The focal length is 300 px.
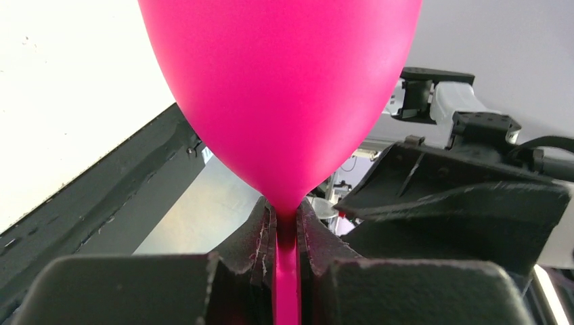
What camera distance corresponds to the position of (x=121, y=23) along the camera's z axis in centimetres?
30.3

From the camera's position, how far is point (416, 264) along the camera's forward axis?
3.3cm

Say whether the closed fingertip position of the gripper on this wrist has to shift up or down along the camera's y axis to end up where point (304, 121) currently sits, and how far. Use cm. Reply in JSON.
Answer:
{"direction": "up", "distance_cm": 2.9}

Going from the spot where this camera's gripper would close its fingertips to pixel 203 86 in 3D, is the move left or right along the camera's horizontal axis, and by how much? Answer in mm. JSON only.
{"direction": "left", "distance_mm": 20}

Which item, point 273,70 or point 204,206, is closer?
point 273,70

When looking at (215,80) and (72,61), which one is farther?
(72,61)

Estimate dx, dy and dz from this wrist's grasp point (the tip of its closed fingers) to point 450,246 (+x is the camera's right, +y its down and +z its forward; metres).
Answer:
(0.107, 0.035, 0.043)

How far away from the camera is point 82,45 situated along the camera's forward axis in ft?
0.87

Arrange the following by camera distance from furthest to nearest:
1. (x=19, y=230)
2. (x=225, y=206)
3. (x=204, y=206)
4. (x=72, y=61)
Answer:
1. (x=225, y=206)
2. (x=204, y=206)
3. (x=72, y=61)
4. (x=19, y=230)

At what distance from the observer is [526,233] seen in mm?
180

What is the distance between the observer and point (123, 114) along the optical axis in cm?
32.2

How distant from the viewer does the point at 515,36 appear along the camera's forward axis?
2.023 feet

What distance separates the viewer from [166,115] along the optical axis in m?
0.39

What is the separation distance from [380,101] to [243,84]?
0.04m

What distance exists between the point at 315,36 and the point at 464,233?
0.18 metres

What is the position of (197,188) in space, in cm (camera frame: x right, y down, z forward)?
(-15.8, 4.0, 49.4)

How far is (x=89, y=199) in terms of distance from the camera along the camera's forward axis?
0.967 ft

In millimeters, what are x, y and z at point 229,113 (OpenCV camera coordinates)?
(-15, -13, 73)

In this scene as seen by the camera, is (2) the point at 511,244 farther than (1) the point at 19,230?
No

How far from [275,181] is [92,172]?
0.28m

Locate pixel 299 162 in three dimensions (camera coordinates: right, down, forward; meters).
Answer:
(0.002, -0.001, 0.083)

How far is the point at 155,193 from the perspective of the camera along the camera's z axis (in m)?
0.39

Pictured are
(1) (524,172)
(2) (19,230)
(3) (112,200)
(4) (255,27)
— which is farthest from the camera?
(3) (112,200)

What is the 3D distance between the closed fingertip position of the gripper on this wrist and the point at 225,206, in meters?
0.48

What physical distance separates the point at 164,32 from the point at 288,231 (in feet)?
0.24
